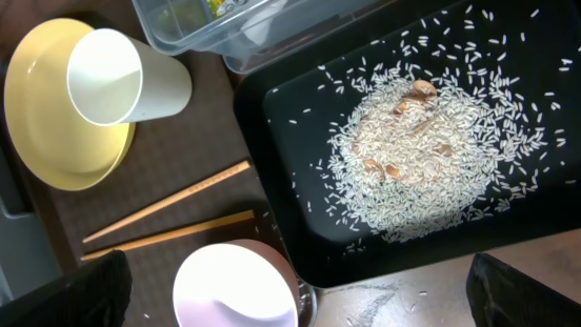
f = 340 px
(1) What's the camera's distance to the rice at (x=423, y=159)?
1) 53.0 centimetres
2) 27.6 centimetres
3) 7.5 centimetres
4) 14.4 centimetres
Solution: 2)
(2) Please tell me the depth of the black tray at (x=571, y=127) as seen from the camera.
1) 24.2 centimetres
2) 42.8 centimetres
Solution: 1)
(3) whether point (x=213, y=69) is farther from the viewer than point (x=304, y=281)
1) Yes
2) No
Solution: 1)
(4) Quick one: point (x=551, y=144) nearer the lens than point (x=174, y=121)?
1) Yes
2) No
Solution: 1)
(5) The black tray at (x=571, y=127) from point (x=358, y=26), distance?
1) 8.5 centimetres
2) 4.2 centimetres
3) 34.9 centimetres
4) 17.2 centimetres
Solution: 4)
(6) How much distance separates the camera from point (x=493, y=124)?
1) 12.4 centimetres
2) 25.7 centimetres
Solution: 2)
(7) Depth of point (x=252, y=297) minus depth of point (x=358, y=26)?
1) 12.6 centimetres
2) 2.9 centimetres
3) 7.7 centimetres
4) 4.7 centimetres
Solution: 3)
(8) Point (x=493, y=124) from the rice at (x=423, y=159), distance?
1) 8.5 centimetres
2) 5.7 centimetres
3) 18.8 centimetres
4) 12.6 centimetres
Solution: 2)
